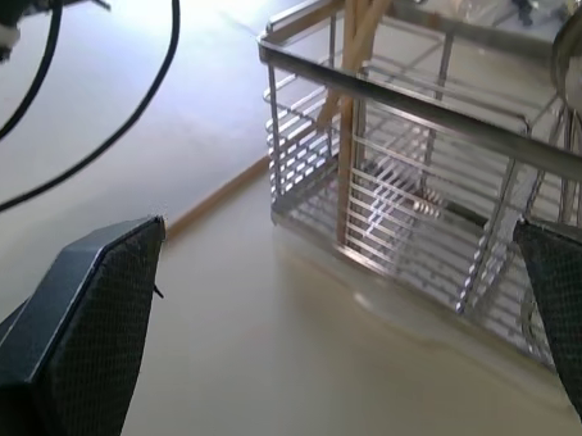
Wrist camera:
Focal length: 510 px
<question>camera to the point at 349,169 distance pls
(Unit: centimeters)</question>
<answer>30.6</answer>
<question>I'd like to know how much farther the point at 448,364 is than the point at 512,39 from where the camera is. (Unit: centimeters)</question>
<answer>4.3</answer>
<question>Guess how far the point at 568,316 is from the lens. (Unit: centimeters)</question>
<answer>8.7</answer>
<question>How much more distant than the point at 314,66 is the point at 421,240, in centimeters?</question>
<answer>12.0</answer>
